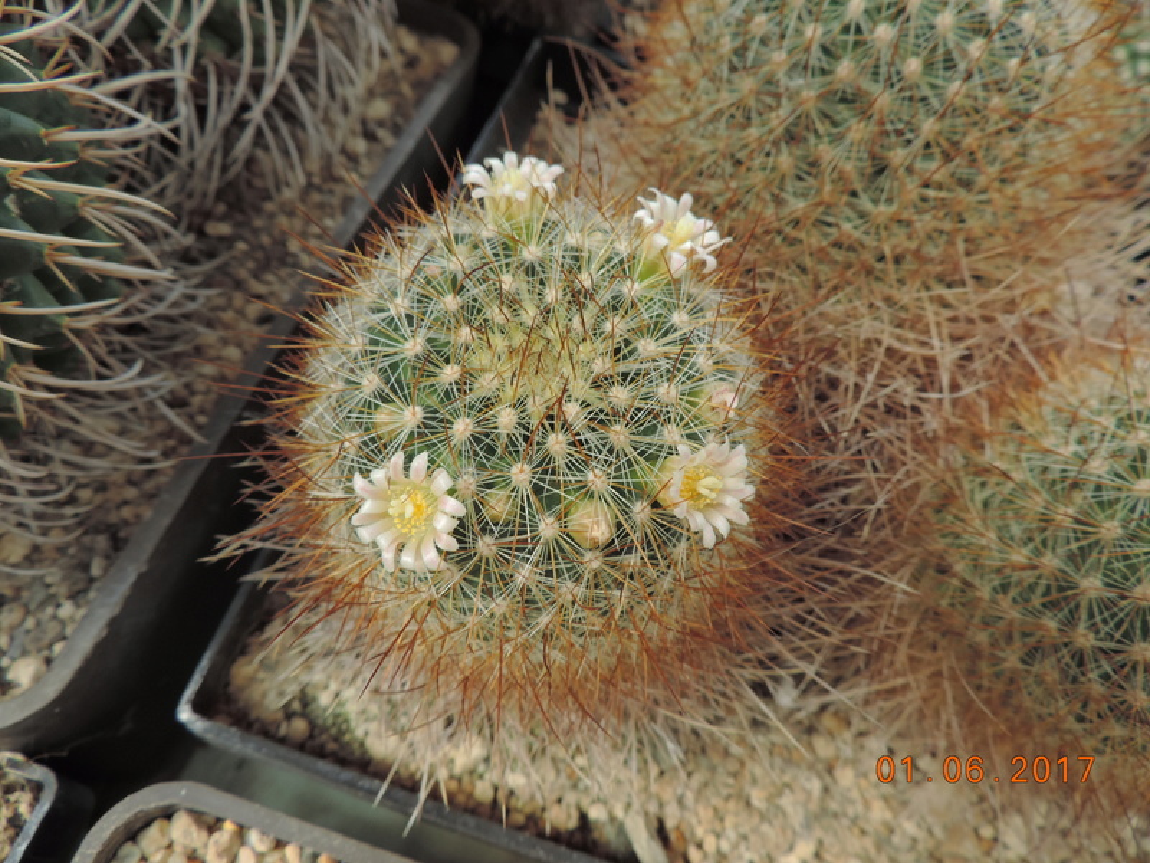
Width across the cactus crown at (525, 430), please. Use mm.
63
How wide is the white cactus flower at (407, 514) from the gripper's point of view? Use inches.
0.6
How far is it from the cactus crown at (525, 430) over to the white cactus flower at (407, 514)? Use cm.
1.8
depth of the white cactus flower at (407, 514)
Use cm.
12.5
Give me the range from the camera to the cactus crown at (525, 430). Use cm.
13.1
